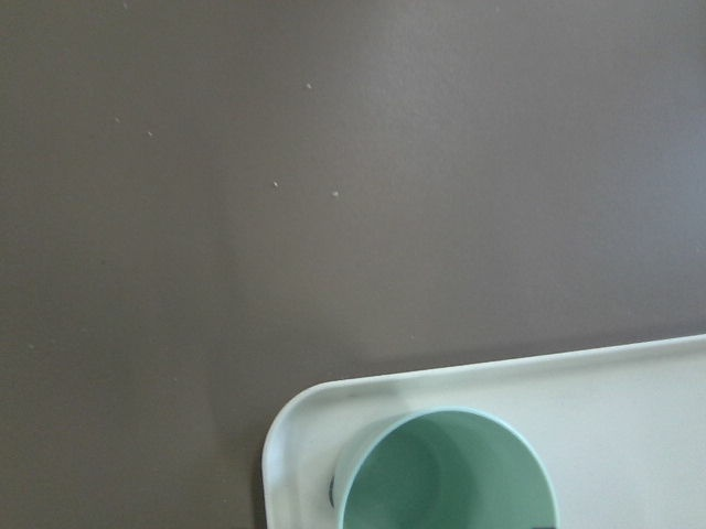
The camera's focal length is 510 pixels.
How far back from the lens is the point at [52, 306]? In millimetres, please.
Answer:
237 millimetres
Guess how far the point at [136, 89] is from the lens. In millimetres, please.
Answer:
264 millimetres
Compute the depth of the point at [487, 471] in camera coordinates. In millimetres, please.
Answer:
208 millimetres
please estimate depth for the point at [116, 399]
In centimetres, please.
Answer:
23.4 centimetres
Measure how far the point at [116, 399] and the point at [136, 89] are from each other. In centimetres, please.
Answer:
15.5 centimetres
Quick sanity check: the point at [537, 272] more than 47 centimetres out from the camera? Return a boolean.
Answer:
False
